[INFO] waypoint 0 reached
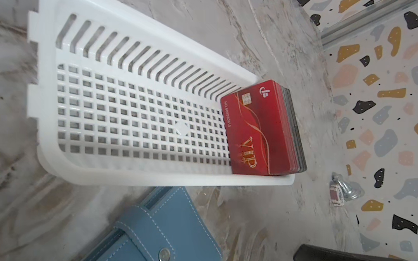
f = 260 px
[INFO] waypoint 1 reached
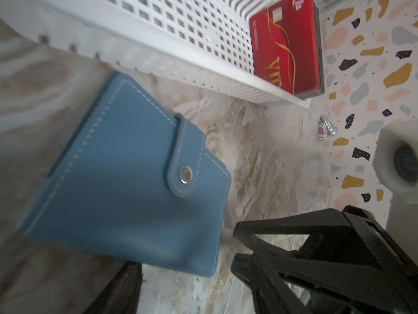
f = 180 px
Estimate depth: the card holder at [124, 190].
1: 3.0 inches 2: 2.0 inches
1
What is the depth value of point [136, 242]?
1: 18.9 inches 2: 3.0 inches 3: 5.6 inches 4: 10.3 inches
2
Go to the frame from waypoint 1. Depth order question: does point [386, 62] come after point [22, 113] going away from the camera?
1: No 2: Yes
2
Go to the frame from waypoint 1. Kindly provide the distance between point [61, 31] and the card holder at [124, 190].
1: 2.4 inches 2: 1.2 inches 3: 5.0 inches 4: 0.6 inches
1
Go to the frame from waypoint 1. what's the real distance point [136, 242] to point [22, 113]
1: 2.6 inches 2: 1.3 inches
1
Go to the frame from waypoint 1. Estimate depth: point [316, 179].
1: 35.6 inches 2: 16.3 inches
2
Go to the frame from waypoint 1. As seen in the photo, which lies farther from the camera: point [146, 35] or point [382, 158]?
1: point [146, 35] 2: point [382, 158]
2
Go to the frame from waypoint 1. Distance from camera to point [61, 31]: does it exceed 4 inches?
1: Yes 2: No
2
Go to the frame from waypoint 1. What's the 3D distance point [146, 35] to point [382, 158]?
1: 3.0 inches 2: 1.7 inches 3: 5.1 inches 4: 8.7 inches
3
